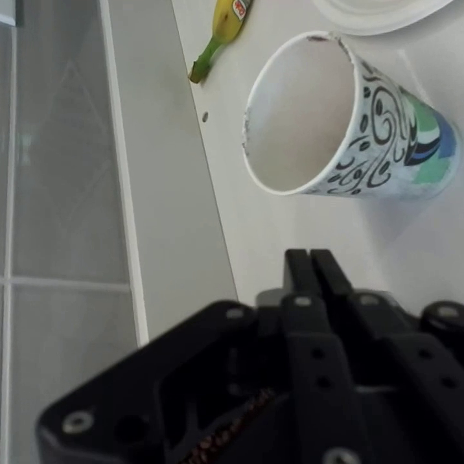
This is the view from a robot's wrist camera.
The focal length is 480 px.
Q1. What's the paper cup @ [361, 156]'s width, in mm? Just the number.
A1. 74

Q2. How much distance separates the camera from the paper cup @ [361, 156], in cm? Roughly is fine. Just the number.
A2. 23

